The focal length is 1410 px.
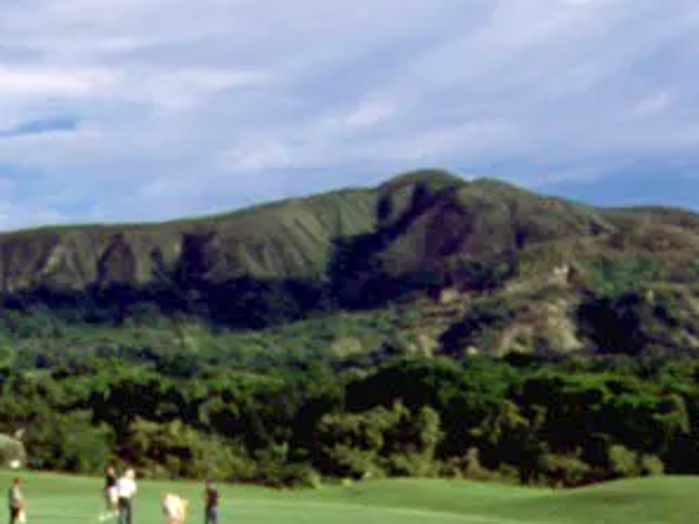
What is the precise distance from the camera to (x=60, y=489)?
58.4m

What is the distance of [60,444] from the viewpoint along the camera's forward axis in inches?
3047

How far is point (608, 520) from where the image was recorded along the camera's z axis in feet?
172

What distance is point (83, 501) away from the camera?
178 feet

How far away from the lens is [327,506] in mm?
55544

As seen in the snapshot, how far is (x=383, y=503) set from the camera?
58786mm

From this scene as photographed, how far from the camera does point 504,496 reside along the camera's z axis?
205ft

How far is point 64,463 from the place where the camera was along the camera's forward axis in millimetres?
75880
